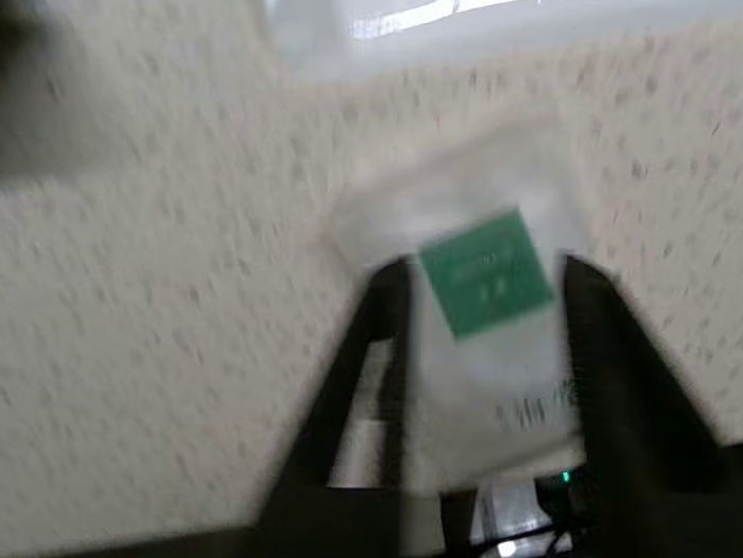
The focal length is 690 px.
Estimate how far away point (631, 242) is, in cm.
19.7
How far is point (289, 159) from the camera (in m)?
0.186
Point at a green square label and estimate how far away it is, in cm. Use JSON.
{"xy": [481, 265], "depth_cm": 18.2}
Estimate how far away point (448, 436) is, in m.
0.201
